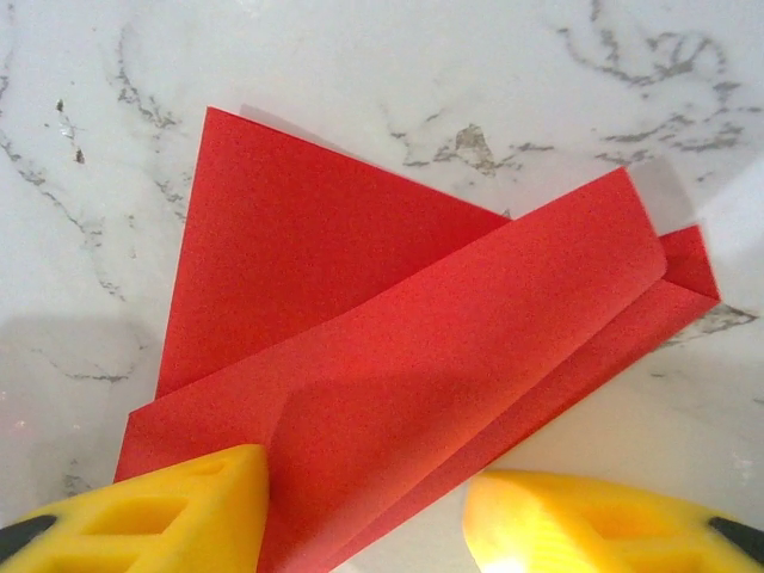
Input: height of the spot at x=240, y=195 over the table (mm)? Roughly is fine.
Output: Roughly 0 millimeters
